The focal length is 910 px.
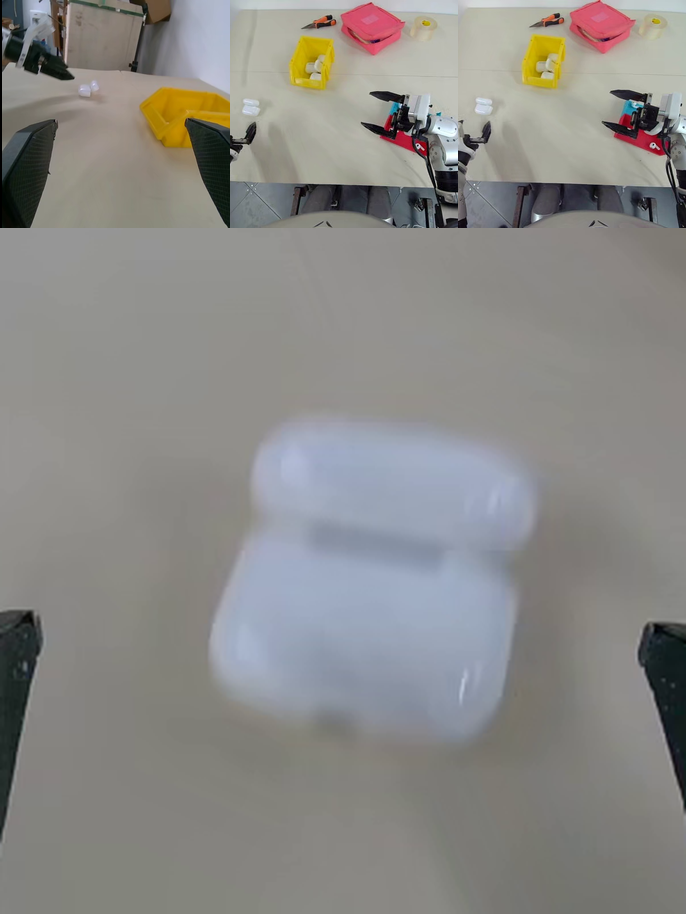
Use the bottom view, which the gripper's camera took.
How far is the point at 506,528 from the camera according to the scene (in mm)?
172

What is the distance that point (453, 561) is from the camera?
0.167 meters

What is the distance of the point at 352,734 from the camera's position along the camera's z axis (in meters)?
0.158

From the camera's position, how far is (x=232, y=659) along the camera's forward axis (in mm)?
158

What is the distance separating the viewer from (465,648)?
0.160 metres

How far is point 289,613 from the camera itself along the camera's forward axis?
0.524ft

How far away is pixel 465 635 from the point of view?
0.528 ft
